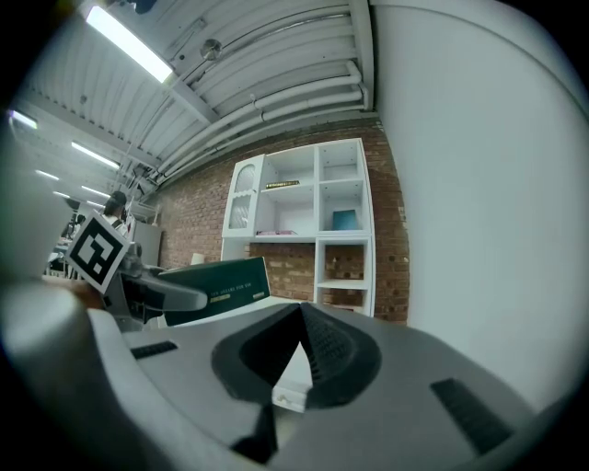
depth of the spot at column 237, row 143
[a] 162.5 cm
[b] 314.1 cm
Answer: [a]
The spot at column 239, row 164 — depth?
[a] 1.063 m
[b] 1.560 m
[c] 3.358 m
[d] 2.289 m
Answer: [a]
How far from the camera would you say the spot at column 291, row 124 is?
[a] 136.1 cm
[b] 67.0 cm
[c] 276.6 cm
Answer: [a]
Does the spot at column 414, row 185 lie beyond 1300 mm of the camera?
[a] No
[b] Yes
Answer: [a]
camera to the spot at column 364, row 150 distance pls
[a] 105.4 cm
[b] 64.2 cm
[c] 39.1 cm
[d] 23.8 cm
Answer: [a]
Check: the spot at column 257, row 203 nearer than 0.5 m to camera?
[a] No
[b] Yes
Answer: [a]
